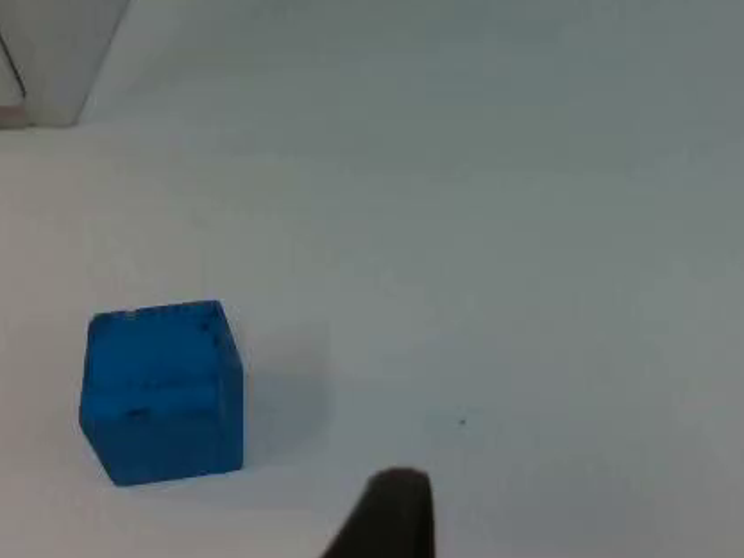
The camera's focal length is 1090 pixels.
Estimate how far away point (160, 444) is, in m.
0.408
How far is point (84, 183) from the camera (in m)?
0.535
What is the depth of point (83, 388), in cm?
40.1
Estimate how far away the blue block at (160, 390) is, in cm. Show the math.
Actual size ≈ 6.7 cm
Edges: (150, 307), (171, 478)
Size in pixels = √((171 - 150)² + (478 - 307)²) = 172 px
Depth = focal length · actual size / size in pixels = 1090 · 6.7 / 172 = 42.5 cm
